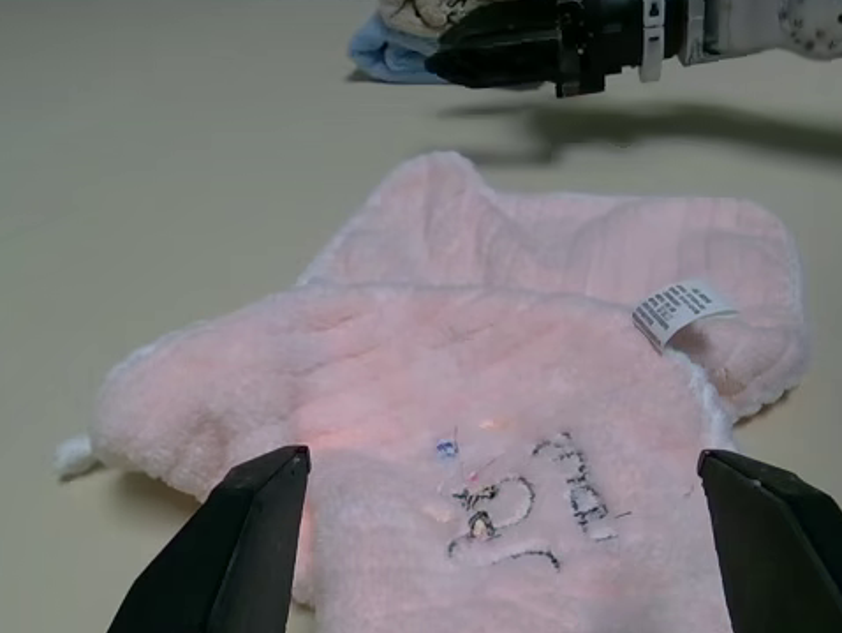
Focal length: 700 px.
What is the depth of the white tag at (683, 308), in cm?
21.6
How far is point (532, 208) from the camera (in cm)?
36.1
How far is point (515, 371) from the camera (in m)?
0.23
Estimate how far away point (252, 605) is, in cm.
9.0
